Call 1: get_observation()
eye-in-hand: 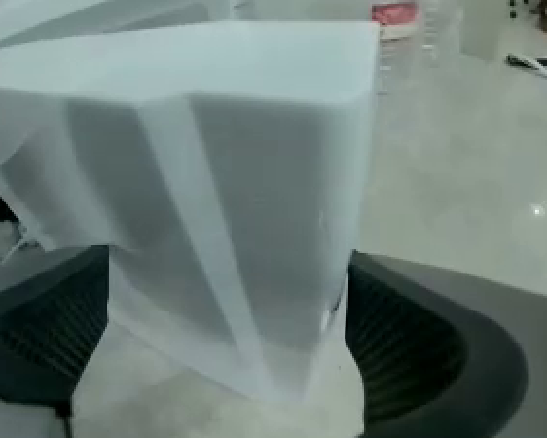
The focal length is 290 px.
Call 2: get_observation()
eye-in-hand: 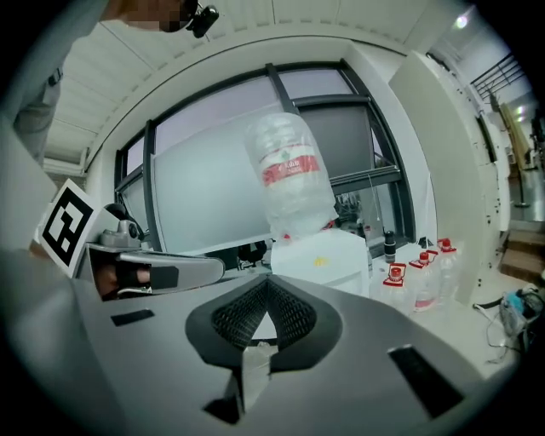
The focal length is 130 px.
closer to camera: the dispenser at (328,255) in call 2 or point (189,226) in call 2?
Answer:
the dispenser at (328,255) in call 2
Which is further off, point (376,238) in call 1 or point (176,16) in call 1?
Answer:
point (376,238) in call 1
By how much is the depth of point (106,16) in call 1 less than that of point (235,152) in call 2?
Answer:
89.7cm
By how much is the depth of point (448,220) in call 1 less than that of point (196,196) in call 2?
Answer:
63.0cm
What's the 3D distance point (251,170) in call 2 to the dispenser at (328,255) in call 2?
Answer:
approximately 93.4cm
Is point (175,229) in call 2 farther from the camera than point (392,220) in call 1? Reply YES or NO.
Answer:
YES
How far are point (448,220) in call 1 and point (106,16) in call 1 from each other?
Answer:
approximately 56.6cm
